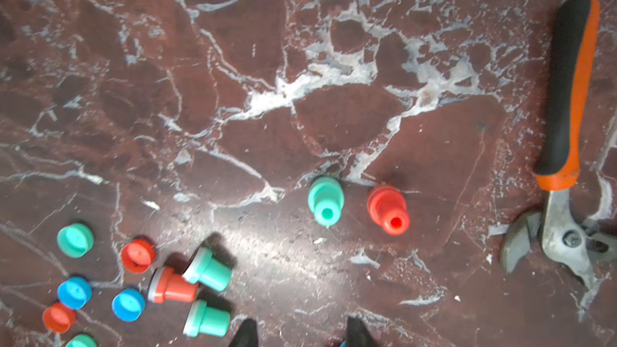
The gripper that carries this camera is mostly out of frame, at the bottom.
end effector aim correction toward the pliers at x=562, y=129 (cm; use signs: + is right and up): +16.6, +3.7
the pliers at x=562, y=129 depth (from camera) (cm): 17.1
